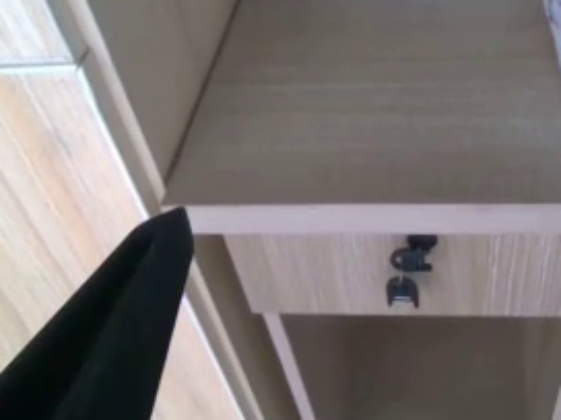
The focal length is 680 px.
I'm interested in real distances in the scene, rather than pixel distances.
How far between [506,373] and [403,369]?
0.151 metres

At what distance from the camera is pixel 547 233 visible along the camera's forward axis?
0.449 metres

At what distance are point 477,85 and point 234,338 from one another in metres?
0.307

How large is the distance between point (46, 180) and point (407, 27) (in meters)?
0.308

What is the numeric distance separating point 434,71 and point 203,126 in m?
0.182

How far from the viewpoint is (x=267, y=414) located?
723 mm

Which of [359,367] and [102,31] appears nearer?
[102,31]

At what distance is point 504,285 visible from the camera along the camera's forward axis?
19.51 inches

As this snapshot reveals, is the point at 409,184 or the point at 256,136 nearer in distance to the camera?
the point at 409,184

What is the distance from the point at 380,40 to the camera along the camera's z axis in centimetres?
56.5

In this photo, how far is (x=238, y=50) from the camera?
580 millimetres

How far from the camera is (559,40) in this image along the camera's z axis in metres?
0.484

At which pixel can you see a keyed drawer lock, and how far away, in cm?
[415, 268], 47.0 cm

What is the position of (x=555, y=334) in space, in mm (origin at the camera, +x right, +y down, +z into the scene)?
(285, 130, 660)

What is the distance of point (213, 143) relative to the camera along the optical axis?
19.94 inches

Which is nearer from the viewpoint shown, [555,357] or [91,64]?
[91,64]

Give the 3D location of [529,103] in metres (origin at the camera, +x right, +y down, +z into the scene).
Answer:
(0.184, -0.077, 0.484)

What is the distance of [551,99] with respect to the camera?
0.482 m
